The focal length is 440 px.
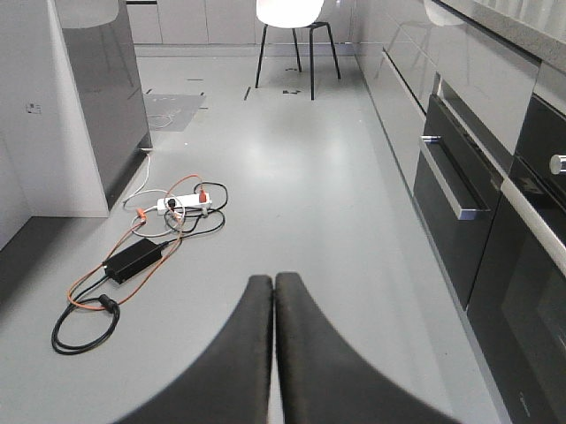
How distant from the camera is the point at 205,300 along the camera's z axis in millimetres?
1373

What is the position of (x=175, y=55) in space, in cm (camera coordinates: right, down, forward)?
(-86.6, -124.1, 393.5)

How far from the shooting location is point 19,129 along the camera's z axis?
1583 mm

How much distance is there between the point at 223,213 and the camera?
5.880 ft

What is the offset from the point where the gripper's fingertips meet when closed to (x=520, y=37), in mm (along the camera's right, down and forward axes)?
(467, -325, 710)

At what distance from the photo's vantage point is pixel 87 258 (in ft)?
5.113

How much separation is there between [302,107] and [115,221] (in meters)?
1.493

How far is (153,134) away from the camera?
97.62 inches

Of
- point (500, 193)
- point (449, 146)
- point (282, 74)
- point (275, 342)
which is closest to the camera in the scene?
point (275, 342)

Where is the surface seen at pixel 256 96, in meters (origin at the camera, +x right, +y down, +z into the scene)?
(-0.106, -0.663, 2.992)

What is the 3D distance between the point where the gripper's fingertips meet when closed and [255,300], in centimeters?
2.2

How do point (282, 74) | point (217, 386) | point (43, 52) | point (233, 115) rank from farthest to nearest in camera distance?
point (282, 74)
point (233, 115)
point (43, 52)
point (217, 386)

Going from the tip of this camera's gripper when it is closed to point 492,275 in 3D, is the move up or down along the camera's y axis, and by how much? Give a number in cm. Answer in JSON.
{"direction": "down", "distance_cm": 16.0}

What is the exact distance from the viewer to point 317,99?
2911mm

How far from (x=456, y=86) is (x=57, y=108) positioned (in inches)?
51.06

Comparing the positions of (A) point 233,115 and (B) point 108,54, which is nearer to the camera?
(B) point 108,54

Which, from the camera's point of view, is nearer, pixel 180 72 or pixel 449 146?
pixel 449 146

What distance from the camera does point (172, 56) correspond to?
12.764ft

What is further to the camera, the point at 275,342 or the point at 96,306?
the point at 96,306

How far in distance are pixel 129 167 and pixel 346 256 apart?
1119 millimetres

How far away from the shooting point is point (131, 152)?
2.041 meters

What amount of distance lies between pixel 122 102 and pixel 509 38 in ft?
5.061

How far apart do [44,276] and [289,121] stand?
5.220 ft

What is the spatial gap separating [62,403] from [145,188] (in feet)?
3.401

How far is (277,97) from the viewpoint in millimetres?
2967

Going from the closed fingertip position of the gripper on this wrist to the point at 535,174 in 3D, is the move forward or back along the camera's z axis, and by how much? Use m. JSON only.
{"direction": "forward", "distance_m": 0.703}

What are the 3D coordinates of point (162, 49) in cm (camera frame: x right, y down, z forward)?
(-97.9, -128.9, 391.6)
